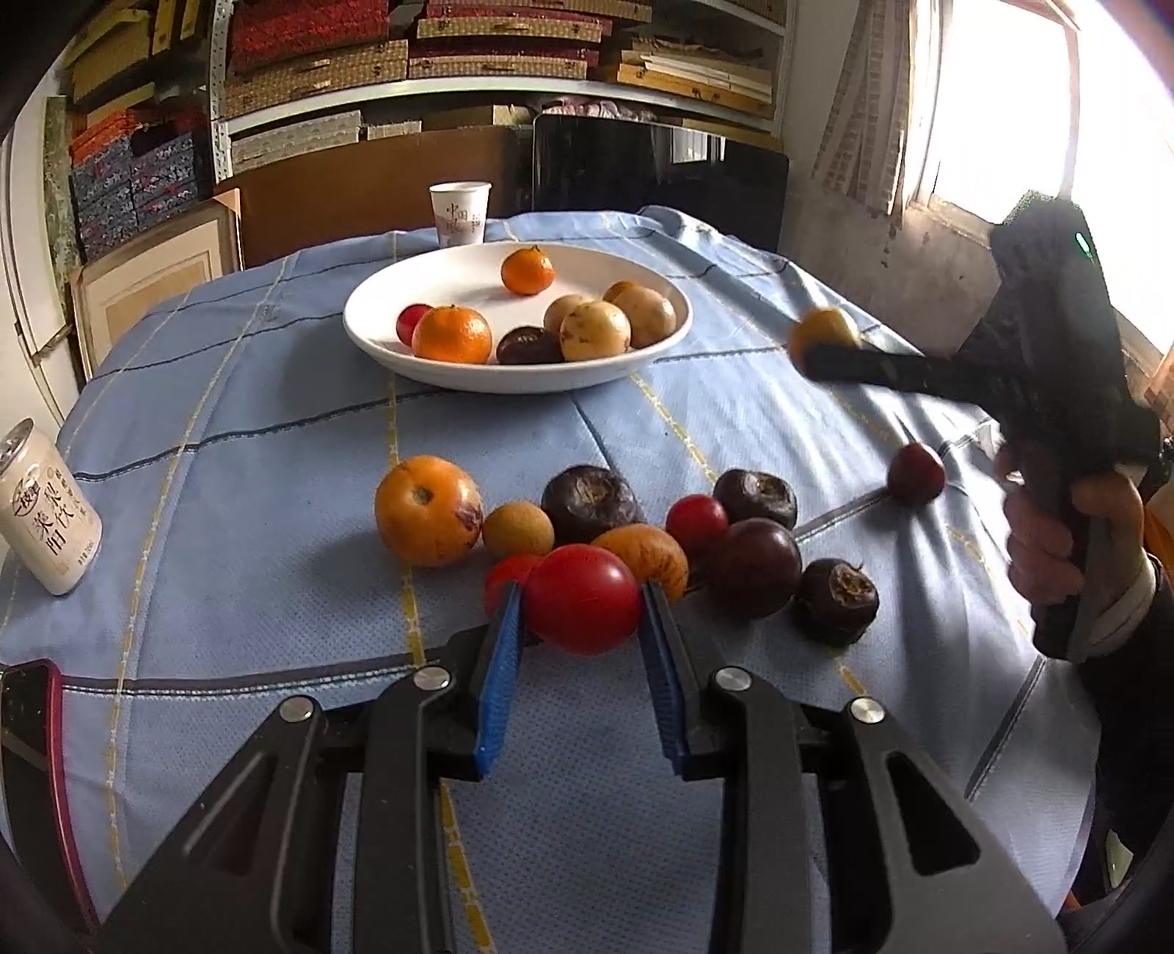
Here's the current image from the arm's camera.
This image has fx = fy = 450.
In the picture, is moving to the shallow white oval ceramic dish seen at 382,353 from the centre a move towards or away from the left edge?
towards
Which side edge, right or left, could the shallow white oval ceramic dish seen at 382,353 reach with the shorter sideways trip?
left
